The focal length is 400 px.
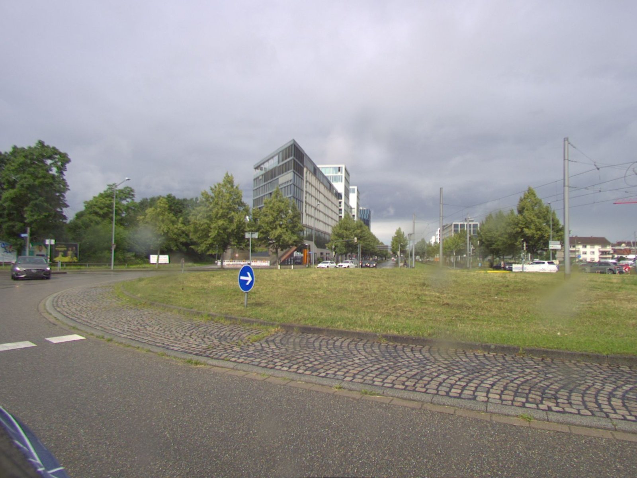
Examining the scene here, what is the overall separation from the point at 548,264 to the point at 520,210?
967 inches

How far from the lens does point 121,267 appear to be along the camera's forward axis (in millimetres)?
55807

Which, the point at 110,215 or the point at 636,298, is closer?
the point at 636,298

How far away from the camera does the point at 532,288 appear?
13.6 metres

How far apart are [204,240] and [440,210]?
1254 inches

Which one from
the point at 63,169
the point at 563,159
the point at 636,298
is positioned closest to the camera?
the point at 636,298

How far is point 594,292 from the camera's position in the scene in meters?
12.8

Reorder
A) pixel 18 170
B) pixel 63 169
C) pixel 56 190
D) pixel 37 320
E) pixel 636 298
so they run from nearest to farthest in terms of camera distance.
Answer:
pixel 37 320, pixel 636 298, pixel 18 170, pixel 63 169, pixel 56 190

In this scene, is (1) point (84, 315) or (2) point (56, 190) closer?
(1) point (84, 315)

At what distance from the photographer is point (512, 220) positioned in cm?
7060

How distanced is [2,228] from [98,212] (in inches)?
865

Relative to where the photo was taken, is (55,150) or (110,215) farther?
(110,215)

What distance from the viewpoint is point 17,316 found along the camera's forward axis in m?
9.49

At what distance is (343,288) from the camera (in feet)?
43.6

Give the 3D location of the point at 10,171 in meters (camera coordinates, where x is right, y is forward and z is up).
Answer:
(-37.11, 49.87, 7.90)

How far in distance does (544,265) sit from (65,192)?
75.1m

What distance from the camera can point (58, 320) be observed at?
8739mm

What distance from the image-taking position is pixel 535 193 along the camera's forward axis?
70242 mm

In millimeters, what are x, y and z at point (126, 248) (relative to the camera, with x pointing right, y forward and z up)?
(-31202, 66563, -1494)

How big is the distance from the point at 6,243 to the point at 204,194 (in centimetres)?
2388

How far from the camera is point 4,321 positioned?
8.73m

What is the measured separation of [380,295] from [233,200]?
5161 cm

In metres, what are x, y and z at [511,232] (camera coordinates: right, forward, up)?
(35.26, 70.73, 1.13)
